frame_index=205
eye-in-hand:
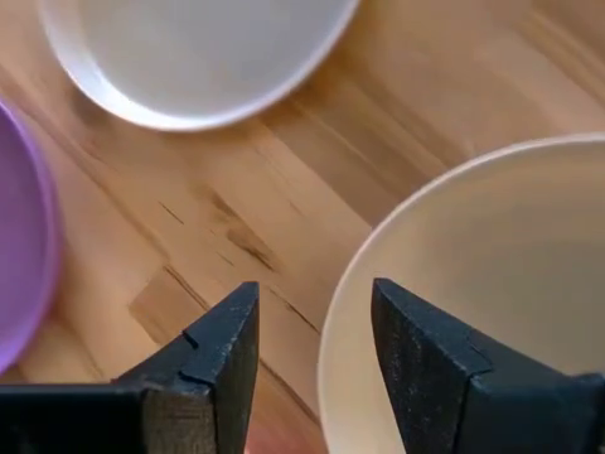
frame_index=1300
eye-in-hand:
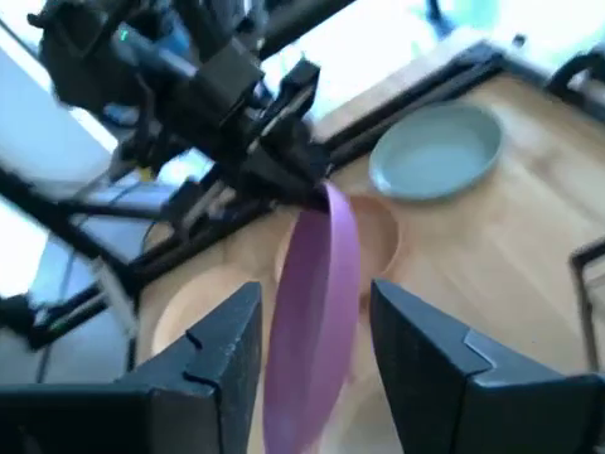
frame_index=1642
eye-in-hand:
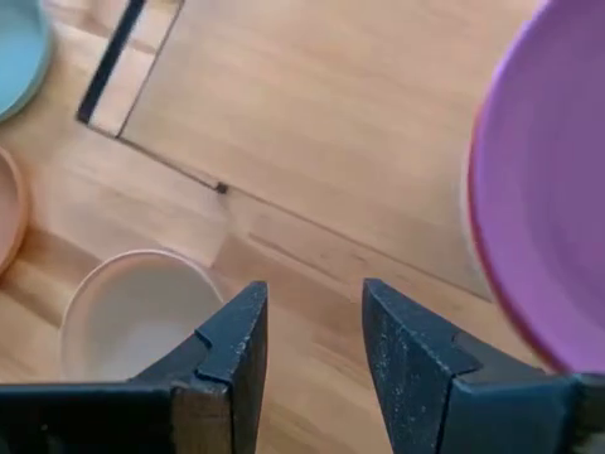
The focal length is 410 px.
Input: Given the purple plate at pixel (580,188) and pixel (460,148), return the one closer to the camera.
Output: That's the purple plate at pixel (580,188).
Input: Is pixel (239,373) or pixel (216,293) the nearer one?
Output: Looks like pixel (239,373).
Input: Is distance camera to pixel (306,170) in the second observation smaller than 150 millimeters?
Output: no
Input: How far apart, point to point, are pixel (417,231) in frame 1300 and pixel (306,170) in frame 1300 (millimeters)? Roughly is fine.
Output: Straight line: 265 millimeters.
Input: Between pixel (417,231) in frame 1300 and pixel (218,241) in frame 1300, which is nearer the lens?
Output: The closer one is pixel (417,231) in frame 1300.
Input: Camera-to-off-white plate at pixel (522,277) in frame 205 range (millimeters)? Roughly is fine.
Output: That's 189 millimeters.
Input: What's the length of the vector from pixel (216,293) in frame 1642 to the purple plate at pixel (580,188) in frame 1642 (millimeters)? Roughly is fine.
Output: About 289 millimeters.
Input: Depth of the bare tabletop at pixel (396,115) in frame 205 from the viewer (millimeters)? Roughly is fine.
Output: Somewhere near 199 millimeters.
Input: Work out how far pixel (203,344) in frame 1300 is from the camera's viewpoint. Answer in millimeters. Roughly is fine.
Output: The camera is 68 millimeters from pixel (203,344) in frame 1300.
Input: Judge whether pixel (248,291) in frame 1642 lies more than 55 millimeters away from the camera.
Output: yes
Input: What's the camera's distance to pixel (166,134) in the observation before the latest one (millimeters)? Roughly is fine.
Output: Pixel (166,134) in the observation before the latest one sits about 328 millimeters away.
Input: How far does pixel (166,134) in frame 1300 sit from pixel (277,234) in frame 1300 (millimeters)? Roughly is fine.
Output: ~359 millimeters
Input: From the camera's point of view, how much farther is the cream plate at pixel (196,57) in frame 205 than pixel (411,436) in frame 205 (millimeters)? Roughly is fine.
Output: By about 136 millimeters.
